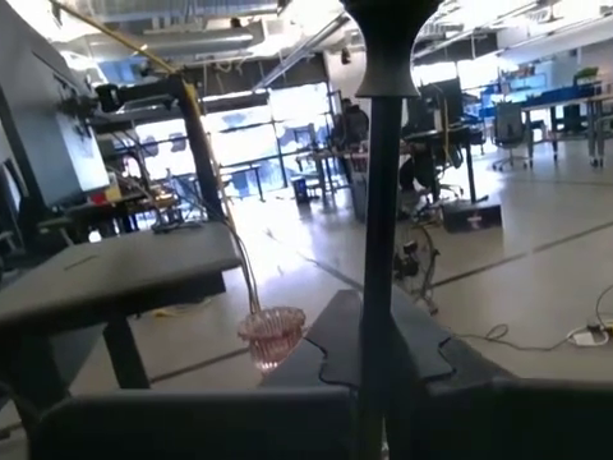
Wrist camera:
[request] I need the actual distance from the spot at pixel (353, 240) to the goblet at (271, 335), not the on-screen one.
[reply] 3.99 meters.
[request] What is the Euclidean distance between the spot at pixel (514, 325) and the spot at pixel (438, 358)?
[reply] 2.43 meters.
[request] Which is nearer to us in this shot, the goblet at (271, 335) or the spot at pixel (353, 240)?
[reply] The goblet at (271, 335).
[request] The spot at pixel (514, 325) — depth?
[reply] 2.18 meters.
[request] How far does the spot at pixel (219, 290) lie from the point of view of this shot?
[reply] 0.72 meters.
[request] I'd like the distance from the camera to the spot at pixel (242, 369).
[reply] 2.29 meters.
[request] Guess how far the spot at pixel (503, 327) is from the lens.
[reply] 2.17 meters.
